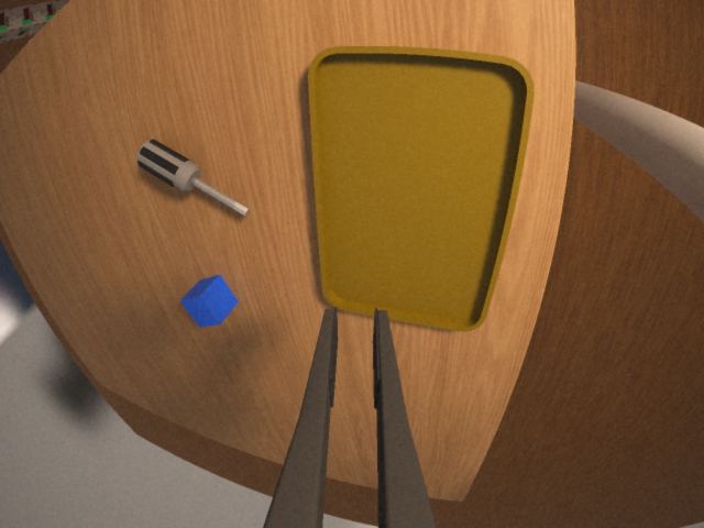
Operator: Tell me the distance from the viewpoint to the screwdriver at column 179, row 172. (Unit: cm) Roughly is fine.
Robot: about 22 centimeters
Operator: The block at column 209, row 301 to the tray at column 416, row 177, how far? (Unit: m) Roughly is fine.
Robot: about 0.20 meters
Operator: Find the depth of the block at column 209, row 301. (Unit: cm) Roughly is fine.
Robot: about 28 centimeters
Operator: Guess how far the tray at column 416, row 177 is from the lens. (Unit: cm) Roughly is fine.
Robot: about 19 centimeters
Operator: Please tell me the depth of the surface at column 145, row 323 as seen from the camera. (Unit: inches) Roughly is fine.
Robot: about 16 inches
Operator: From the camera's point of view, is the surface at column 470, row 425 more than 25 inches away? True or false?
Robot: false
